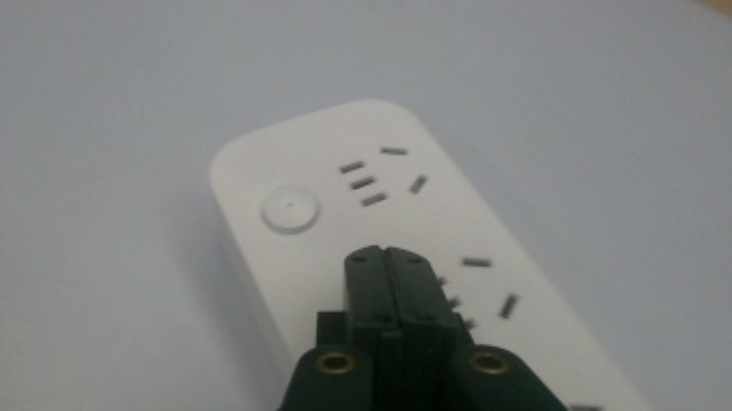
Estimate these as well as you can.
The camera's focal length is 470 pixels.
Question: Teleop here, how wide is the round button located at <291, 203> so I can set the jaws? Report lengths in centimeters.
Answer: Just about 1.5 centimeters.

